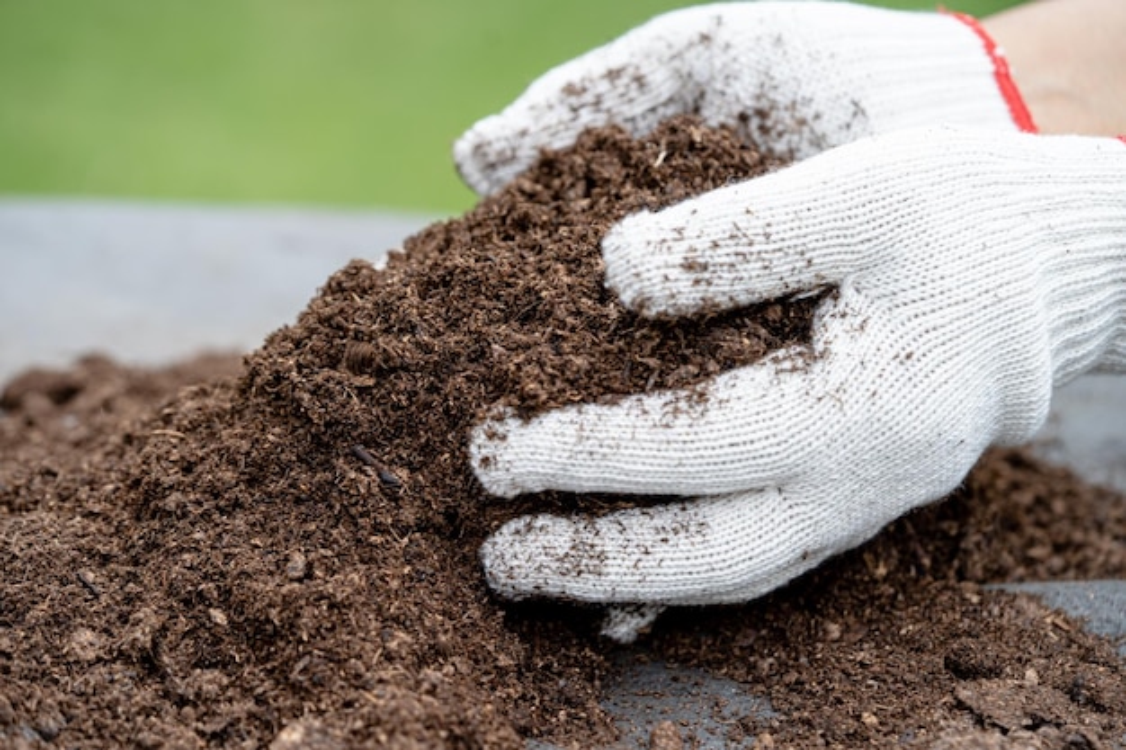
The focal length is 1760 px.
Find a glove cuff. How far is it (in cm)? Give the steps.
Position in the image: (1000, 74)
Edges: (965, 13), (1033, 132)
Size in pixels = √((1033 − 965)² + (132 − 13)²) = 137 px
Real size ≈ 3.5 cm
Depth = focal length × real size / size in pixels = 1760 × 3.5 / 137 = 45.0 cm
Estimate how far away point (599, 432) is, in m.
0.368
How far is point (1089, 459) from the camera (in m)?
0.516
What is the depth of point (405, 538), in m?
0.370
